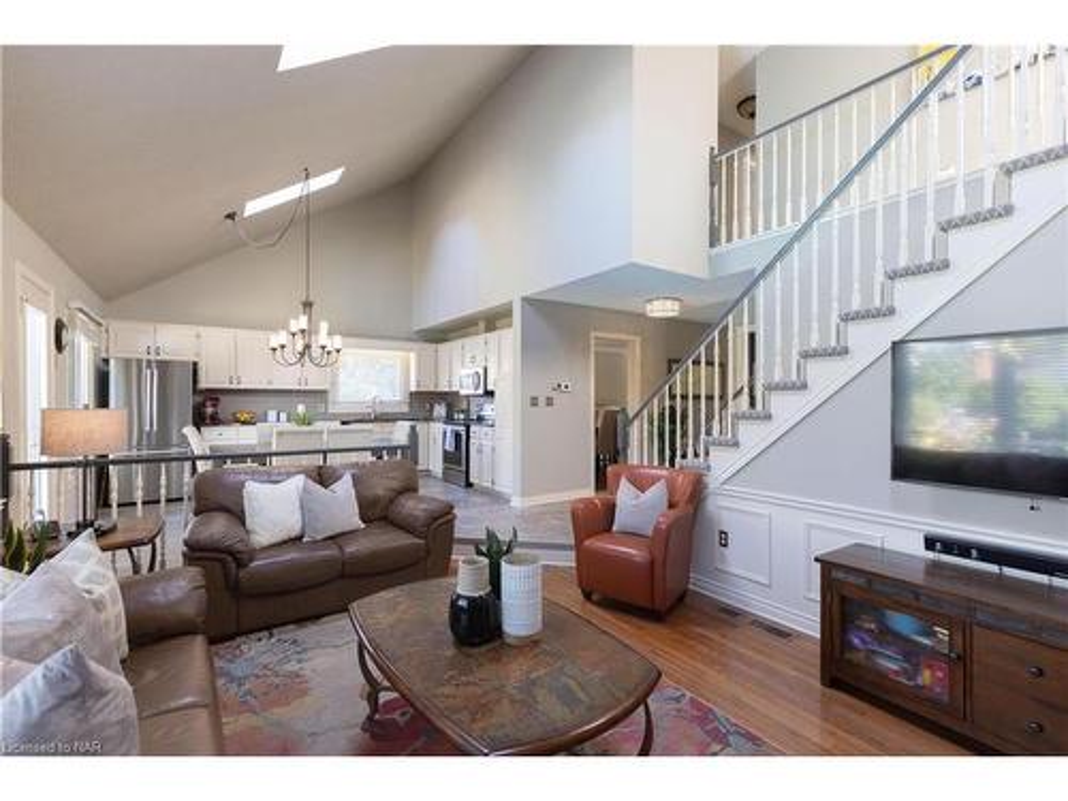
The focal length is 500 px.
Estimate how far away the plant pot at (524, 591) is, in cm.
176.1
